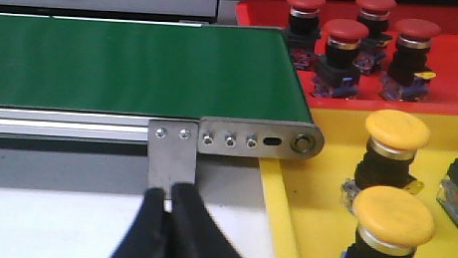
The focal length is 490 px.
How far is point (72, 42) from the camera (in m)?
0.411
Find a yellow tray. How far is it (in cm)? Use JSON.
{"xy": [312, 226], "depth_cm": 33.1}
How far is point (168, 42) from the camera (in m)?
0.417
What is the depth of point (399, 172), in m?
0.311
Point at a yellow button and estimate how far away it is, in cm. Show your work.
Location: (386, 211)
Edges: (356, 216), (431, 216)
Size in the image = 431 - 356 = 75 px
Physical size ~ 3.5 cm
Depth = focal length * physical size / size in the image = 490 * 3.5 / 75 = 22.9 cm
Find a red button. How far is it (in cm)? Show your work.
Location: (303, 1)
Edges: (287, 0), (325, 0)
Size in the image = 325 - 287 = 38 px
Physical size ~ 3.7 cm
Depth = focal length * physical size / size in the image = 490 * 3.7 / 38 = 47.7 cm
